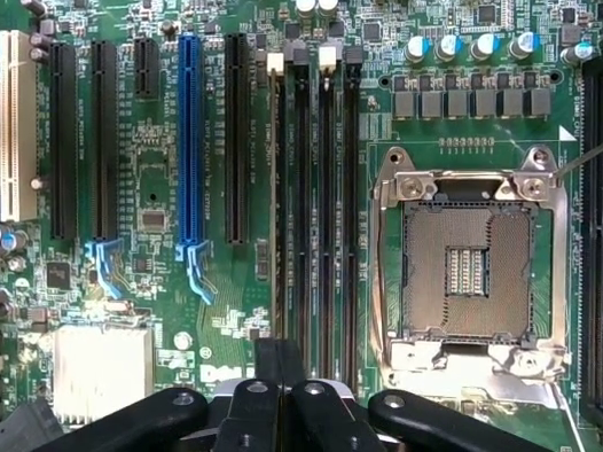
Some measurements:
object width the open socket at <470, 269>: 8 cm
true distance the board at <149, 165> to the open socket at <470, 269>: 15 cm
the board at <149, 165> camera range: 21 cm
